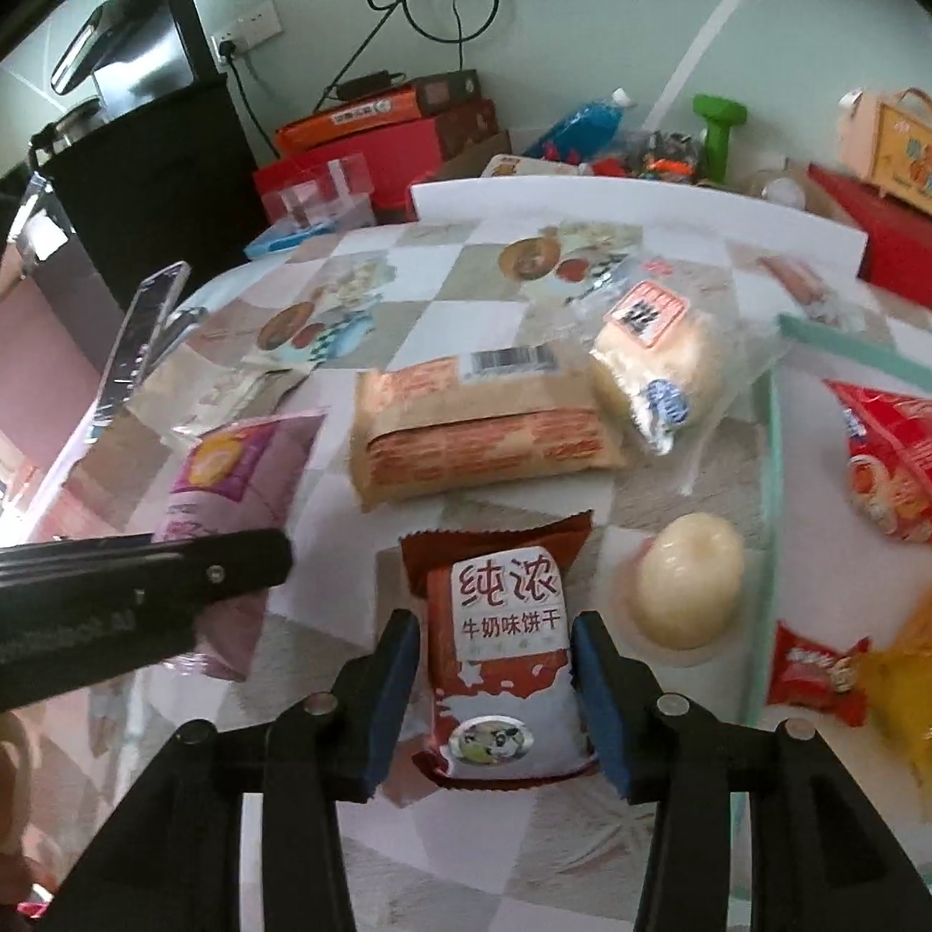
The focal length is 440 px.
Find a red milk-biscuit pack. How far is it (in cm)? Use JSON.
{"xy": [507, 726], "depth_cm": 9.2}
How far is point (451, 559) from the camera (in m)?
0.124
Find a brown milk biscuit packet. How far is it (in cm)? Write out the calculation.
Position in the image: (495, 416)
Opposite edges: (350, 442), (595, 402)
Size in the image = √((595 - 350)² + (442 - 402)²) = 248 px
Physical size ≈ 9.2 cm
Depth = focal length · physical size / size in the image = 440 · 9.2 / 248 = 16.3 cm
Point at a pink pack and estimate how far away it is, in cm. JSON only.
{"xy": [240, 477], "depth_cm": 12.6}
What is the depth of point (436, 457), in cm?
15.3
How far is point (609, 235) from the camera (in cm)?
25.6
